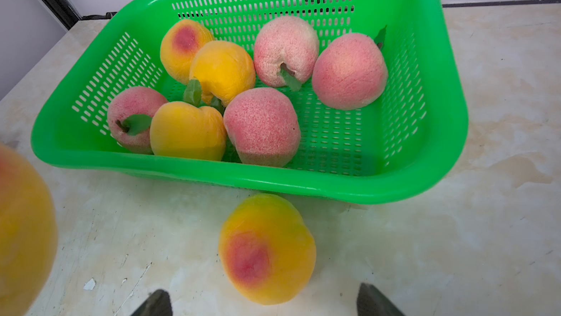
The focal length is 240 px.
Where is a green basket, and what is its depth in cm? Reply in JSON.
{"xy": [447, 106], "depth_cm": 15.8}
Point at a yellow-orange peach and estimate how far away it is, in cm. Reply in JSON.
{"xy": [266, 249], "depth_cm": 16.5}
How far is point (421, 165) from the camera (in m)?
0.146
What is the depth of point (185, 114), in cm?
23.5
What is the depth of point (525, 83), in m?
0.254
